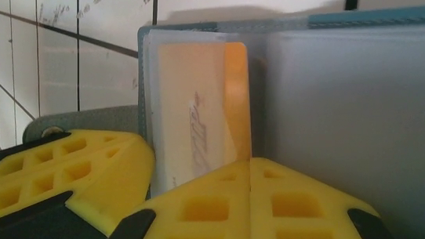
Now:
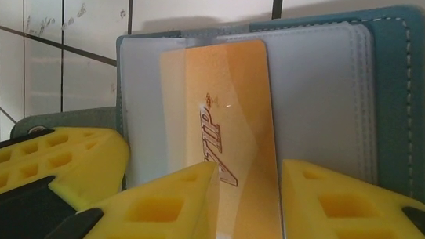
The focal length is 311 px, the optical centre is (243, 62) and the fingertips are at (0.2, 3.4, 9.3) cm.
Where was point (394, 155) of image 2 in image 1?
out of view
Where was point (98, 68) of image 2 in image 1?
[118, 60]
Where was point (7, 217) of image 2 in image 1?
[22, 238]
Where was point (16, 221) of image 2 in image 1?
out of view
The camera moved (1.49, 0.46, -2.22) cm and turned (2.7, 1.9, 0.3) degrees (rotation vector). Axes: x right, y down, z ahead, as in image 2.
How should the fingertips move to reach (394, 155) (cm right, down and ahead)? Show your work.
Same point in image 1: out of view, so can't triangulate
Estimated depth: about 7.6 cm
Right of the camera = (x - centre x) * depth / focal length = (394 - 243) * 7.6 / 311 = 3.7 cm
Down from the camera = (y - centre y) * depth / focal length = (155 - 62) * 7.6 / 311 = 2.3 cm
From the fingertips = (right, down, depth) - fingertips = (3.7, 2.3, 7.6) - (0.2, 3.4, 9.3) = (3.5, -1.1, -1.7) cm
Is that point where the fingertips would close? maybe
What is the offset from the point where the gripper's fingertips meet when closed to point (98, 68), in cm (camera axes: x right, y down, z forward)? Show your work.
Same point in image 1: (118, 60)
Lens distortion: small
With the camera's turn undone = (118, 60) rotated by (-2.7, -1.9, -0.3) degrees = (106, 75)
Disparity in x = 106 - 98 = 8 px, too small to triangulate
Estimated depth: about 20.4 cm
Right of the camera = (x - centre x) * depth / focal length = (98 - 243) * 20.4 / 311 = -9.5 cm
Down from the camera = (y - centre y) * depth / focal length = (68 - 62) * 20.4 / 311 = 0.4 cm
From the fingertips = (right, down, depth) - fingertips = (-9.5, 0.4, 20.4) - (0.2, 3.4, 9.3) = (-9.7, -3.0, 11.1) cm
Is that point where the fingertips would close? no
